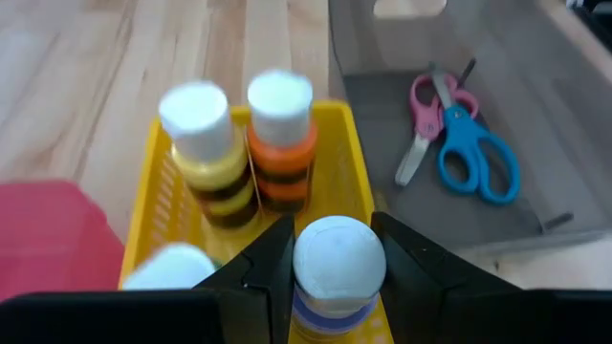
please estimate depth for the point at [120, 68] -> About 28.0 centimeters.
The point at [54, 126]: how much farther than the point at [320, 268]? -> About 15.7 centimeters.
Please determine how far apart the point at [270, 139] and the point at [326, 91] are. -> About 15.3 centimeters.
